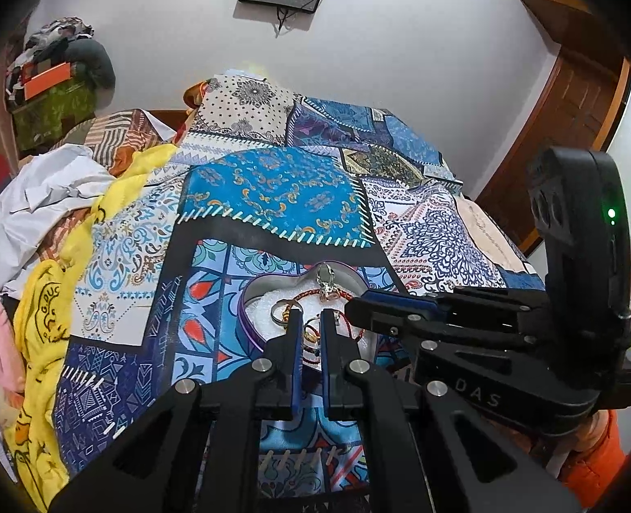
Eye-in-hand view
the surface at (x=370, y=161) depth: 478 mm.
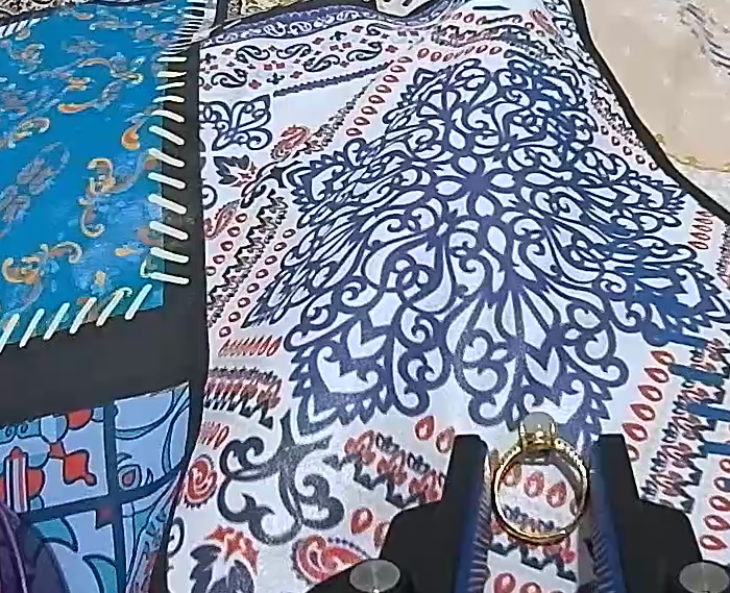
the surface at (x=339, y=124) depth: 212 mm.
